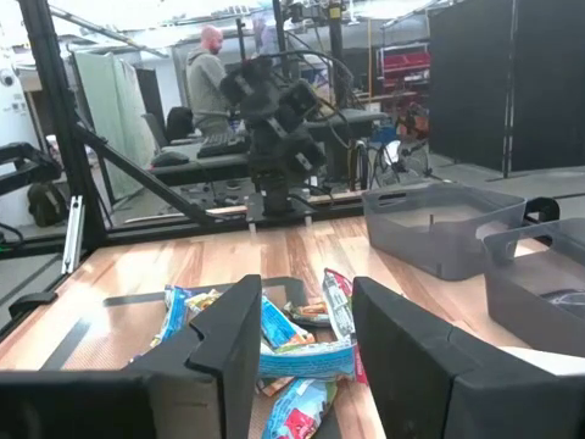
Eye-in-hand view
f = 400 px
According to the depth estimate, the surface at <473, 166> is 4.1 m from the camera.
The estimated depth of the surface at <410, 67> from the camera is 4.2 m.
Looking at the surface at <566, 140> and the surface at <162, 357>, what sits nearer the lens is the surface at <162, 357>.
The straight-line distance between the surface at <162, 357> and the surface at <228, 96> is 0.5 m.
